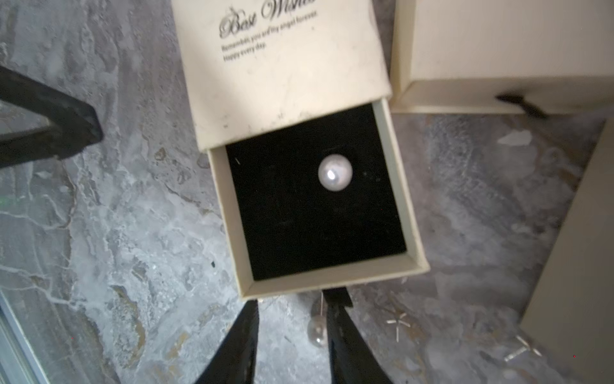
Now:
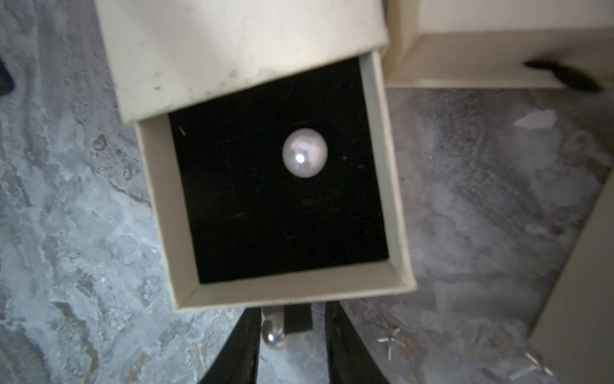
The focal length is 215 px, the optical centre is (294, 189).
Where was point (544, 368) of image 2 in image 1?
[533, 349]
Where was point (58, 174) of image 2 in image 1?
[124, 179]
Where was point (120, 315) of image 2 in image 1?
[166, 297]
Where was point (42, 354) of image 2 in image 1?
[98, 331]
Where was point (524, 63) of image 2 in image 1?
[496, 97]
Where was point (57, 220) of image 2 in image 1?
[120, 216]
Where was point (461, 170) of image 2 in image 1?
[455, 178]
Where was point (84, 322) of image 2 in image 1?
[136, 303]
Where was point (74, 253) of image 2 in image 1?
[132, 244]
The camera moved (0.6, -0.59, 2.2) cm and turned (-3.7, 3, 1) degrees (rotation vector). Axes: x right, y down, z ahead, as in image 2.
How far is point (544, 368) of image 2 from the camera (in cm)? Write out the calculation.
Same point in image 1: (533, 349)
Lens distortion: small, but non-square pixels can throw off triangulation
Depth by eye ≈ 8.5 cm
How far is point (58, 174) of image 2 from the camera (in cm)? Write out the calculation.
Same point in image 1: (124, 179)
Lens distortion: small
Corrected for the turn = (124, 179) rotated by (3.7, -3, -1) degrees = (104, 167)
Disparity in x = 104 − 58 = 46 px
Pixels from centre = 104 − 294 = -190 px
Depth = (focal length × move right − pixels from centre × move ahead) / disparity = (215 × 0.6 − (-190) × 2.2) / 46 = (129 − (-418)) / 46 = 547 / 46 = 11.9 cm
